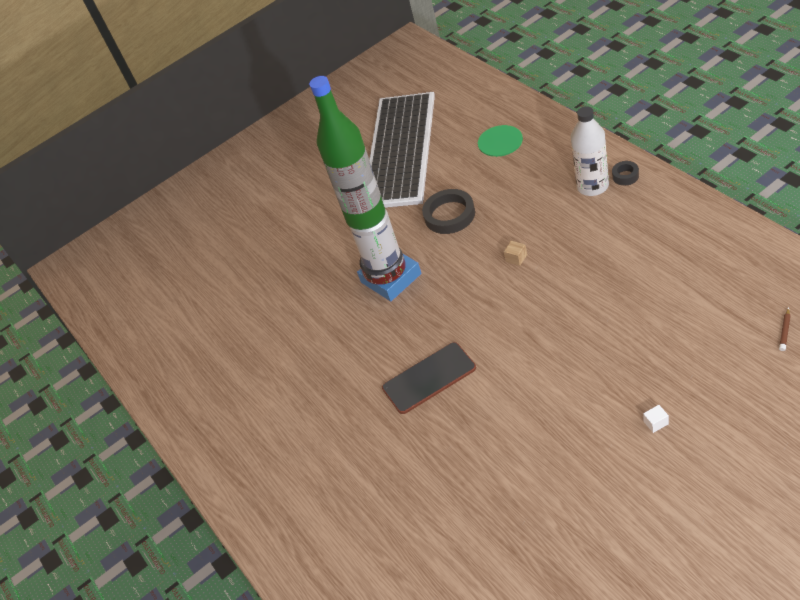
Tell me how far it is between the bottle at column 346, row 161 and the spot at column 513, row 142. Use cm. Don't use digits. fifty-seven centimetres
What distance separates the cube at column 515, row 253 from the camera, in cm? Don't use digits. one hundred eighty-one centimetres
Estimate the true distance between the spot at column 535, row 530 and the can at column 377, row 245. Use cm. Don't use digits. fifty-nine centimetres
Looking at this photo, what's the depth of the can at column 377, row 245, in cm? Don't use digits. one hundred seventy-five centimetres
How far away does the bottle at column 346, row 161 sit from the point where this was shot, in cm? Don't use digits. one hundred sixty centimetres
What depth does the camera see the spot at column 223, row 354 at, in cm? Don't use digits. one hundred eighty-five centimetres
Report the depth value at the spot at column 535, row 530. Use cm. Don't use digits. one hundred forty-seven centimetres
